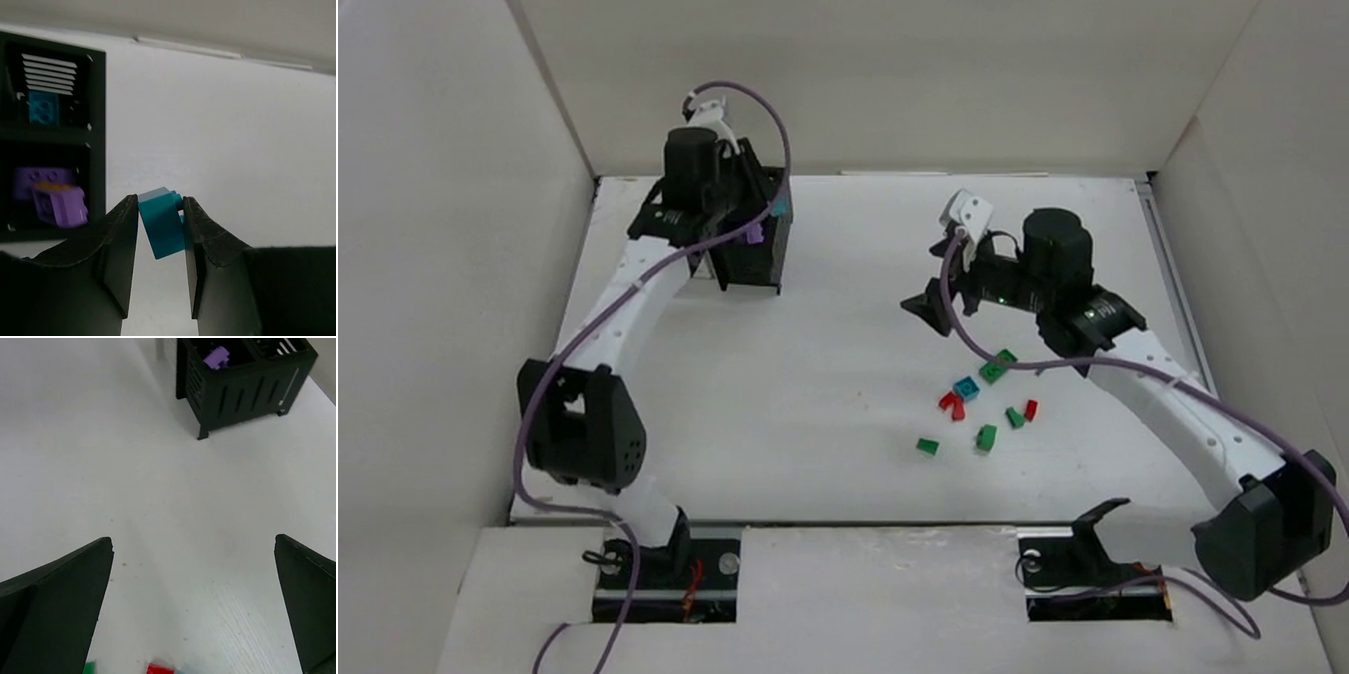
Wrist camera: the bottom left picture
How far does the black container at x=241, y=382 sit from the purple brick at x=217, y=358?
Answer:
1.9 inches
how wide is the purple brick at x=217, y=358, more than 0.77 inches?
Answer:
yes
